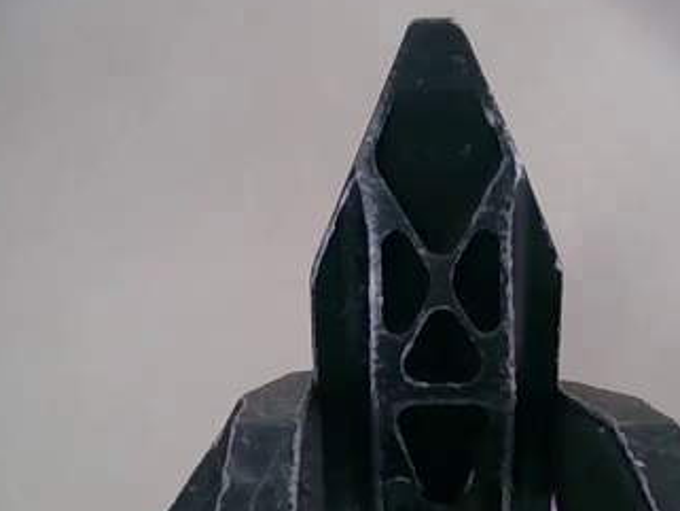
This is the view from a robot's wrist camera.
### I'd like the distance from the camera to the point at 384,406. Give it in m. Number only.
0.084

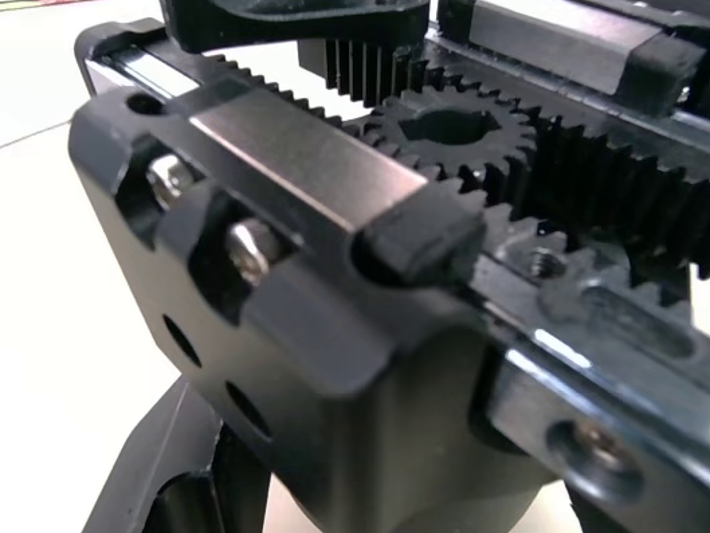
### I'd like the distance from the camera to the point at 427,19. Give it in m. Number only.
0.073

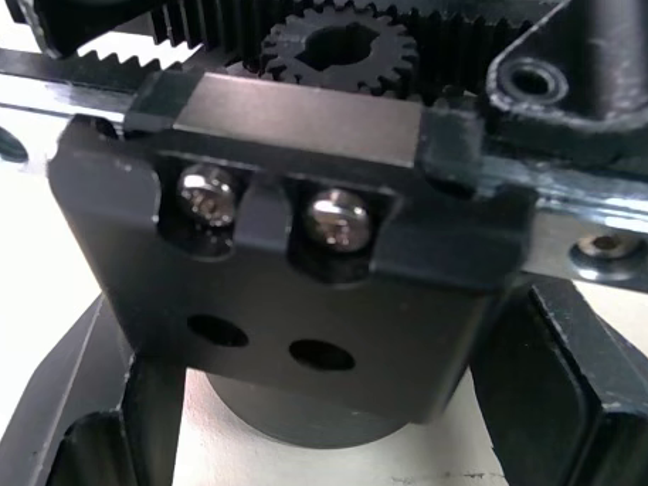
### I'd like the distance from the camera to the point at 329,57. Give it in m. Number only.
0.067

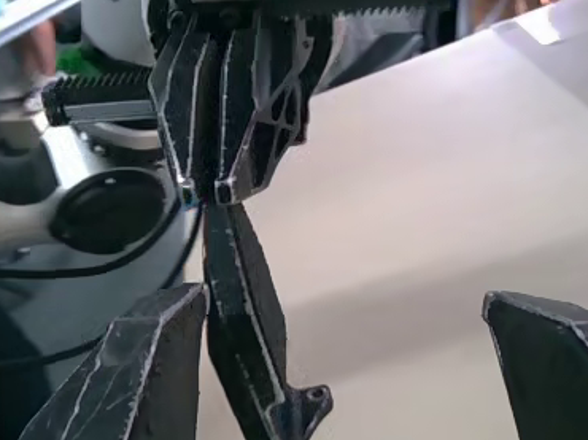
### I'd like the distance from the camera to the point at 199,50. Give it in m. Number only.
0.151

